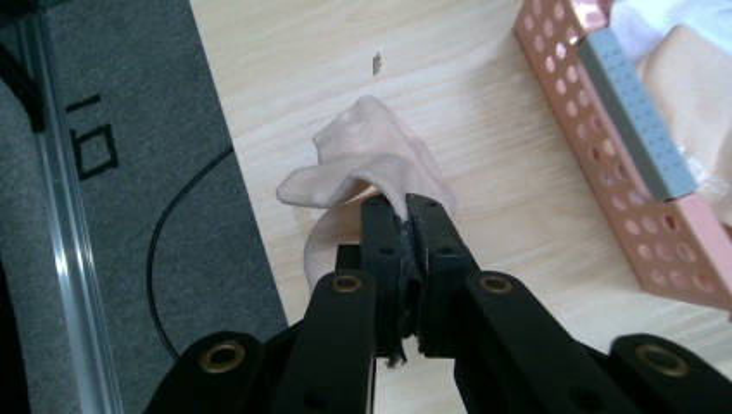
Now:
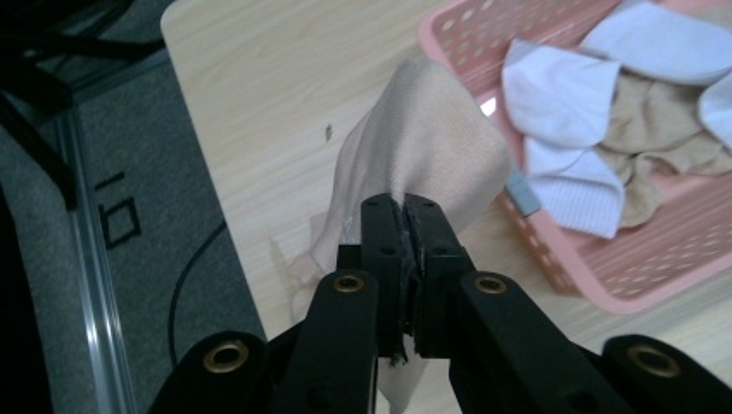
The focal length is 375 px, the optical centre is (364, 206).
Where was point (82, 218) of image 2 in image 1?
[50, 141]
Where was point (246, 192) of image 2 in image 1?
[265, 129]
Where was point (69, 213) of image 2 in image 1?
[36, 134]
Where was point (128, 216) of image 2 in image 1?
[104, 145]
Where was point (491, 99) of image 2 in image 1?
hidden
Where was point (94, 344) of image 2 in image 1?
[64, 279]
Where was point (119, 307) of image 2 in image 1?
[93, 242]
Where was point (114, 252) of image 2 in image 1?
[88, 184]
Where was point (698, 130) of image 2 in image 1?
out of view
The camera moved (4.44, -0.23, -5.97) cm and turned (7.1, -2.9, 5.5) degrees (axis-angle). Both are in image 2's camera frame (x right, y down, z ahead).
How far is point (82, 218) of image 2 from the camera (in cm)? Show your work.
Same point in image 1: (50, 141)
Lens distortion: small
Without the rotation = (50, 141) rotated by (-7.1, 2.9, -5.5) degrees = (81, 218)
Shift in x = 81 − 82 = -1 px, too small to triangulate
Depth by eye ≈ 106.6 cm
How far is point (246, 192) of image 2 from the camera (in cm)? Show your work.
Same point in image 1: (265, 129)
Lens distortion: small
Without the rotation = (265, 129) rotated by (-7.1, 2.9, -5.5) degrees = (282, 186)
Shift in x = 282 − 246 = 36 px
Pixels from centre = 282 − 364 = -82 px
Depth = (focal length × move right − pixels from centre × move ahead) / shift = (375 × 4.44 − (-82) × (-5.97)) / 36 = (1665 − 489.54) / 36 = 1175.46 / 36 = 32.7 cm
